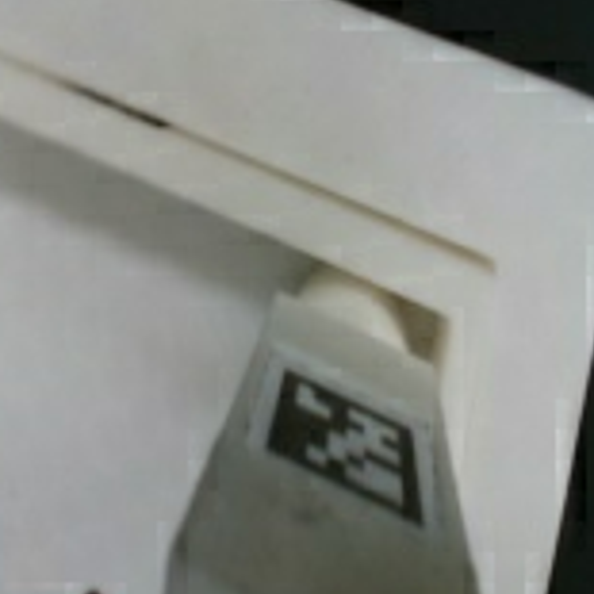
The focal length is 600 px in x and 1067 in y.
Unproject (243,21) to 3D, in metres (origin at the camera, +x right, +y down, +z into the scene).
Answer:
(-0.010, -0.030, 0.119)

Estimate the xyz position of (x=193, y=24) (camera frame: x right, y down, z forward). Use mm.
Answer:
(-20, -30, 121)

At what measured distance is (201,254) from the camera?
0.15 metres

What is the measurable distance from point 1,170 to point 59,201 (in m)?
0.01

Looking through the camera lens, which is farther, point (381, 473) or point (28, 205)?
point (28, 205)

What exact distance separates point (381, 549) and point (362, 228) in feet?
0.20

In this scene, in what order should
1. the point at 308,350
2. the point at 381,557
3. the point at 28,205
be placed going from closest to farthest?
the point at 381,557 < the point at 308,350 < the point at 28,205

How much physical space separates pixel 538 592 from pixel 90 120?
107mm

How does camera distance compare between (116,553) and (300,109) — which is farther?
(116,553)

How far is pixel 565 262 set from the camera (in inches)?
4.59

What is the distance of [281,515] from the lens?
0.06 meters

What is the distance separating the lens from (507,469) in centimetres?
12.2

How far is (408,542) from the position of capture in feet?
0.23

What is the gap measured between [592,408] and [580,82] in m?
0.04

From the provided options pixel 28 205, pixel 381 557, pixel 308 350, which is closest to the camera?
pixel 381 557

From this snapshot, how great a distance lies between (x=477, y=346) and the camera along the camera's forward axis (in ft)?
0.39

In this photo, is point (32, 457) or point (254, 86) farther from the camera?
point (32, 457)

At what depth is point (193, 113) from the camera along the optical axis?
0.403 ft

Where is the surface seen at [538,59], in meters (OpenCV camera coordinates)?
(0.056, -0.031, 0.139)

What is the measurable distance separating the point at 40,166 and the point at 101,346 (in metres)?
0.03

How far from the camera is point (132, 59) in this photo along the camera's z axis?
123 mm

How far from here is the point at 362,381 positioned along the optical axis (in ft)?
0.33

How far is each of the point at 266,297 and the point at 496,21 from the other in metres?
0.07
